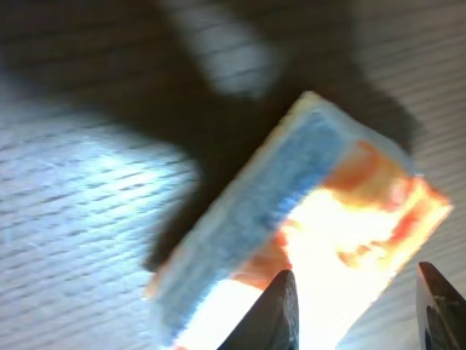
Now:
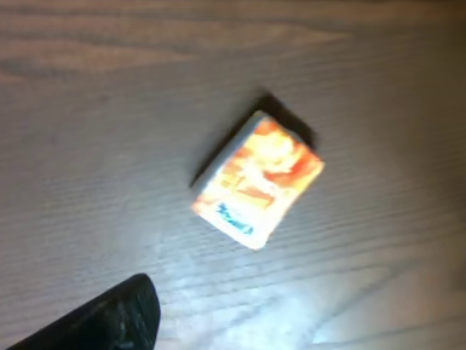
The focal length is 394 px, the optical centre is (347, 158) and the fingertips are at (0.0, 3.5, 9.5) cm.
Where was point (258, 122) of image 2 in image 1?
[324, 147]
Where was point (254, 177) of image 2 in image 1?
[318, 269]
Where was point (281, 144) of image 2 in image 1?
[382, 192]
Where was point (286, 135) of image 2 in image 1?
[395, 169]
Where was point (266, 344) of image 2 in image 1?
out of view
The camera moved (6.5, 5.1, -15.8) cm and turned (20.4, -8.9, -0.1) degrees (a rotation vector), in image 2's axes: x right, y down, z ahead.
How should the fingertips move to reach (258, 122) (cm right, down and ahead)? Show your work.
Same point in image 1: (324, 147)
Lens distortion: small
Corrected for the turn = (324, 147) rotated by (-20.4, 8.9, 0.1) degrees = (386, 293)
Shift in y = 293 - 122 = 171 px
Pixels from centre = 293 - 158 = 135 px
Depth = (focal length * move down - pixels from centre * move ahead) / shift = (394 * 5.1 - 135 * (-15.8)) / 171 = (2009.4 - (-2133)) / 171 = 4142.4 / 171 = 24.2 cm
Right of the camera = (x - centre x) * depth / focal length = (258 - 347) * 24.2 / 394 = -5.5 cm
Down from the camera = (y - centre y) * depth / focal length = (122 - 158) * 24.2 / 394 = -2.2 cm
Offset = (right, down, depth) - fingertips = (-5.5, -2.2, 24.2) - (0.0, 3.5, 9.5) = (-5.5, -5.7, 14.7) cm
Between the fingers? no
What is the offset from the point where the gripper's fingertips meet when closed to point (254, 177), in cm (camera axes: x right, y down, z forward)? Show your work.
Same point in image 1: (318, 269)
Lens distortion: small
Corrected for the turn = (318, 269) rotated by (-20.4, 8.9, 0.1) degrees = (380, 446)
Shift in y = 446 - 177 = 269 px
Pixels from centre = 446 - 158 = 288 px
Depth = (focal length * move down - pixels from centre * move ahead) / shift = (394 * 5.1 - 288 * (-15.8)) / 269 = (2009.4 - (-4550.4)) / 269 = 6559.8 / 269 = 24.4 cm
Right of the camera = (x - centre x) * depth / focal length = (254 - 347) * 24.4 / 394 = -5.8 cm
Down from the camera = (y - centre y) * depth / focal length = (177 - 158) * 24.4 / 394 = 1.2 cm
Offset = (right, down, depth) - fingertips = (-5.8, 1.2, 24.4) - (0.0, 3.5, 9.5) = (-5.8, -2.3, 14.9) cm
Between the fingers? no
